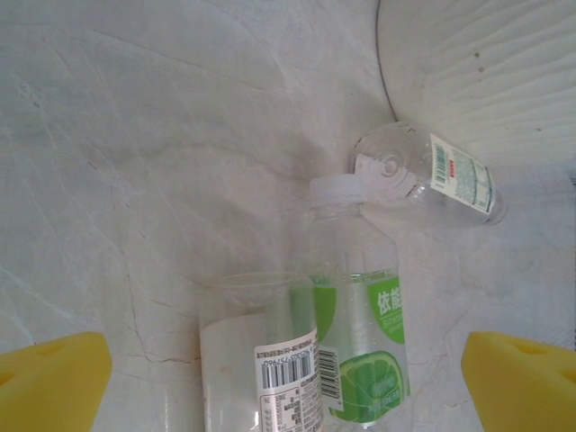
To make the green lime label located at column 364, row 337 bump the white barcode label located at column 270, row 364 by a sideways shove, should the shove go leftward or rightward, as the camera sees it? Answer in JSON.
Answer: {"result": "leftward"}
Is pulling the green lime label located at column 364, row 337 to the right in the photo a way to move it away from the white barcode label located at column 270, row 364? Answer in JSON.
Answer: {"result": "yes"}
